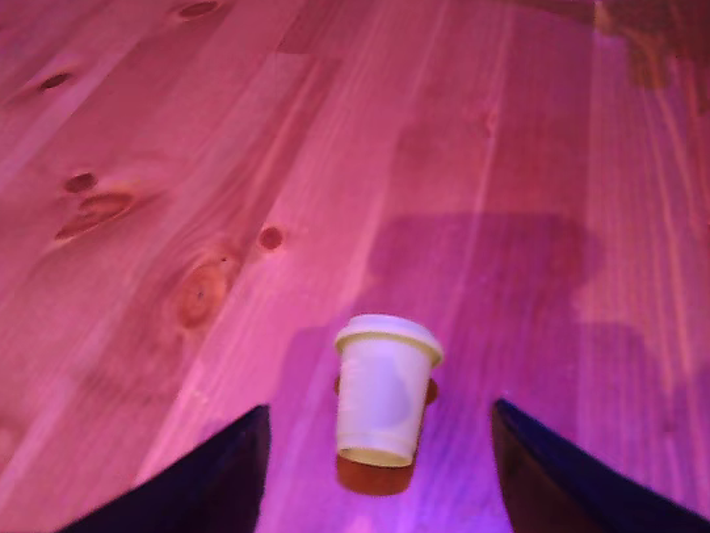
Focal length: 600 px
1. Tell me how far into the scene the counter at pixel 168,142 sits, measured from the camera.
32 centimeters
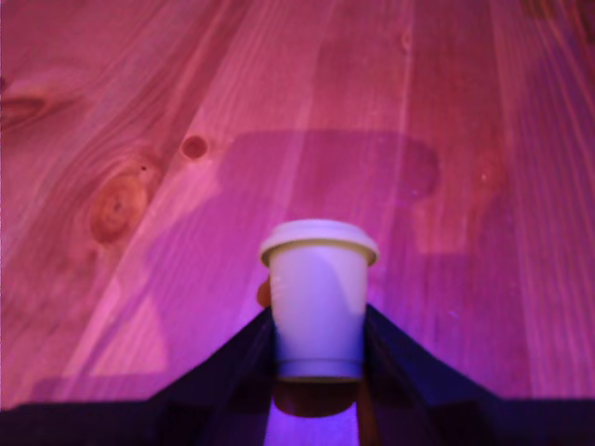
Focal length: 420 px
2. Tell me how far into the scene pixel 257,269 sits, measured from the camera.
15 centimeters
